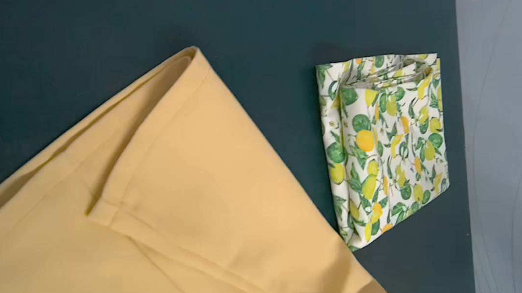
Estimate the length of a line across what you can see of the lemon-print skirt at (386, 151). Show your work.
Real span ≈ 17.8 cm
Edges: (376, 56), (395, 224)
Span in pixels = √((395 − 376)² + (224 − 56)²) = 169 px
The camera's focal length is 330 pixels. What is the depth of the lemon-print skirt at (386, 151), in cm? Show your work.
Distance = focal length × real span / span in pixels = 330 × 17.8 / 169 = 34.8 cm
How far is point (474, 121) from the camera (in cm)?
53.7
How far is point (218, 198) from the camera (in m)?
0.27
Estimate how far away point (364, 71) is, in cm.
36.0
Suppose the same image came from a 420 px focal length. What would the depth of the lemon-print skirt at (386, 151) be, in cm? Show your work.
Distance = focal length × real span / span in pixels = 420 × 17.8 / 169 = 44.2 cm
